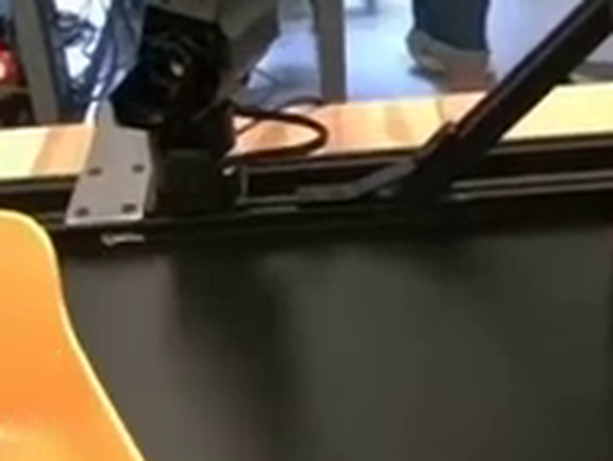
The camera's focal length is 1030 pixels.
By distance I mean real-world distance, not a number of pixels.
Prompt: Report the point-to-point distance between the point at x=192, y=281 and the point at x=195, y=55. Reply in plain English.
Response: Straight-line distance, the point at x=192, y=281 to the point at x=195, y=55: 14.2 cm.

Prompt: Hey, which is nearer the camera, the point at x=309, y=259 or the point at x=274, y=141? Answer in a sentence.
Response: Of the point at x=274, y=141 and the point at x=309, y=259, the one nearer the lens is the point at x=309, y=259.

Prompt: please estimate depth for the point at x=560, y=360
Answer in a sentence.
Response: The point at x=560, y=360 lies at roughly 56.1 cm from the camera.

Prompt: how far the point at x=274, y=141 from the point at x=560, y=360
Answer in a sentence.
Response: The real-world distance between the point at x=274, y=141 and the point at x=560, y=360 is approximately 31.2 cm.

